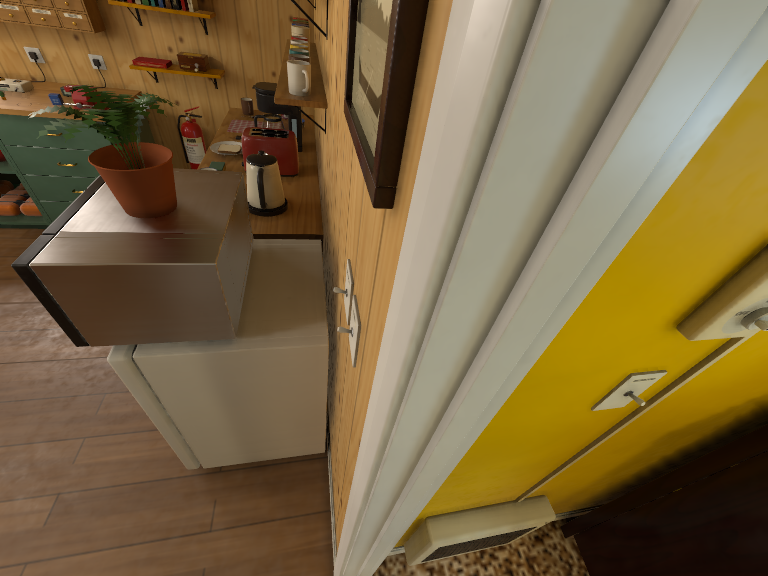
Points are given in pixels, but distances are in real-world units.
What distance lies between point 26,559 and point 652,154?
1.997 m

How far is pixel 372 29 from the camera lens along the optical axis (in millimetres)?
332

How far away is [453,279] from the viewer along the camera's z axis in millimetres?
189

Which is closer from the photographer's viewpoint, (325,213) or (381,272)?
(381,272)

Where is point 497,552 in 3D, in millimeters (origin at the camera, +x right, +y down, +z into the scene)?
(472, 1100, 1362)

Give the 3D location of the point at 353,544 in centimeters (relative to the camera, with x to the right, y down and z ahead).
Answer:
(-6.5, 54.7, 69.9)

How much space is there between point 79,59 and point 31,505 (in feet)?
8.860

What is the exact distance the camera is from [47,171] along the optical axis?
2133 millimetres

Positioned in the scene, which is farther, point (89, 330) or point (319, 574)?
point (319, 574)

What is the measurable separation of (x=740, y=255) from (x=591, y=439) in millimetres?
542

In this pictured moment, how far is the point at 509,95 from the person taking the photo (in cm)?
13.0

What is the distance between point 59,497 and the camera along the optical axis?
4.263 ft

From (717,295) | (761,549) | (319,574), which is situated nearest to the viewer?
(717,295)

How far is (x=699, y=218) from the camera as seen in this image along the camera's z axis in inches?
11.96

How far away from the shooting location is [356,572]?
98.2 cm

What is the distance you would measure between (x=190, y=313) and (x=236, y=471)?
97.9cm

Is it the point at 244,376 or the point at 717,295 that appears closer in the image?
the point at 717,295

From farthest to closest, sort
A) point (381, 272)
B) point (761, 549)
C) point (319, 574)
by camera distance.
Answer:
point (319, 574) > point (761, 549) > point (381, 272)

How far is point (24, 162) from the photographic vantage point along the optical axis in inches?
81.72

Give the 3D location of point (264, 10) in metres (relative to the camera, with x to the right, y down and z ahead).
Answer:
(-0.819, -1.903, 2.246)

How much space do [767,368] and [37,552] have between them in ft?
7.219

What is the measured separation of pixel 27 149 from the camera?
2031 millimetres

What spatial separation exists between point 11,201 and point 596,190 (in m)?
3.588
